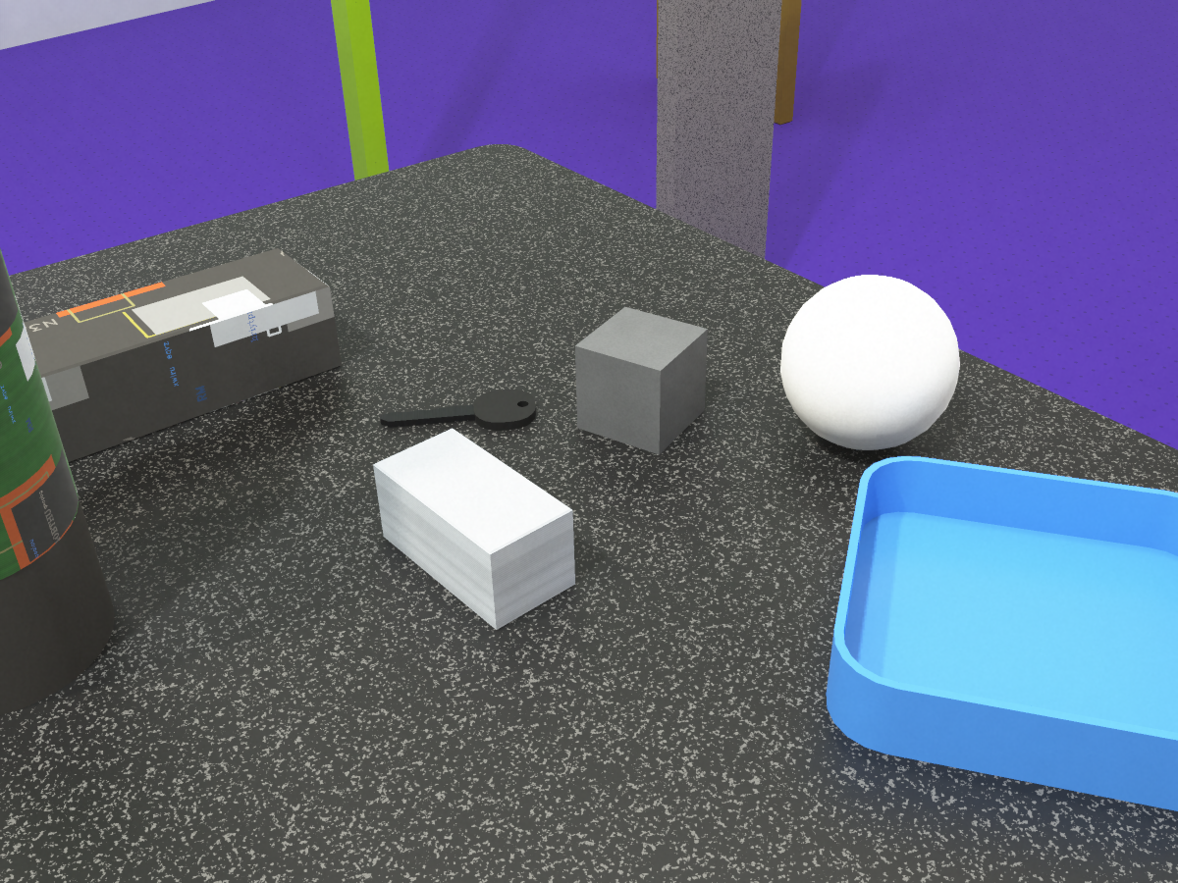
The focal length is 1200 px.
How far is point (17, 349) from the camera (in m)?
0.282
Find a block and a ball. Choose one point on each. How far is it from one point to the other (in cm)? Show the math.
Block: pixel (476, 526), depth ~ 32.5 cm
Ball: pixel (870, 362), depth ~ 36.4 cm
Offset in the image plane ~ 12.5 cm
Depth offset = 36.4 - 32.5 = 3.9 cm
Straight-line distance = sqrt(offset in the image plane**2 + depth offset**2) = sqrt(12.5**2 + 3.9**2) = 13.1 cm
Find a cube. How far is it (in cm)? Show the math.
Position in the image: (641, 379)
Edge pixels: (622, 441), (656, 314)
Size in the image = sqrt((656 - 622)**2 + (441 - 314)**2) = 131 px
True size ~ 4.5 cm
Distance from the camera = focal length * true size / size in the image = 1200 * 4.5 / 131 = 41.2 cm
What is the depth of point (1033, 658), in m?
0.313
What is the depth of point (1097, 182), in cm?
216.9
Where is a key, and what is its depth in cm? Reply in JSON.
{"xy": [483, 411], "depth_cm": 41.9}
